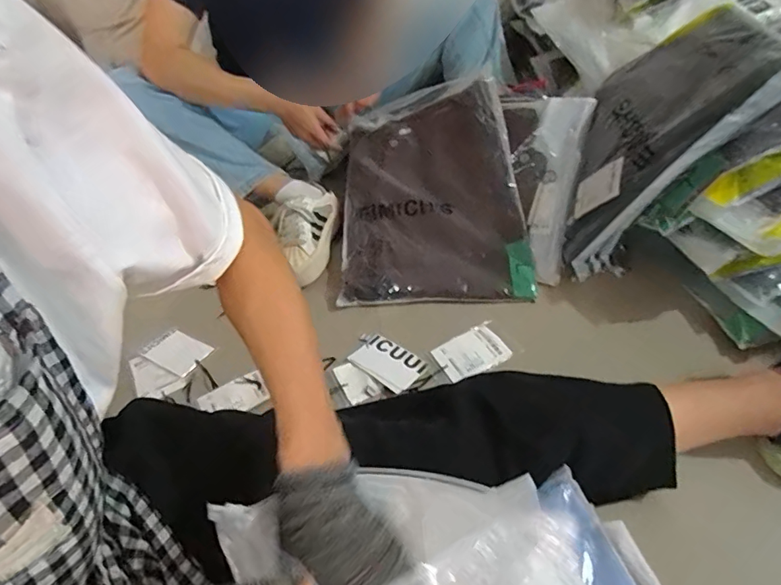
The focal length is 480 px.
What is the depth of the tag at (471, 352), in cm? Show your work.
Edge pixels: (442, 370), (500, 338)
Physical span ≈ 9.6 cm
Span in the image = √((500 - 442)² + (370 - 338)²) = 66 px
Distance from the camera = focal length · physical span / span in the image = 480 · 9.6 / 66 = 69.8 cm
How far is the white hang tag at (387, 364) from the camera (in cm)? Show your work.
Edge pixels: (363, 338), (420, 378)
Physical span ≈ 9.9 cm
Span in the image = √((420 - 363)² + (378 - 338)²) = 70 px
Distance from the camera = focal length · physical span / span in the image = 480 · 9.9 / 70 = 67.9 cm
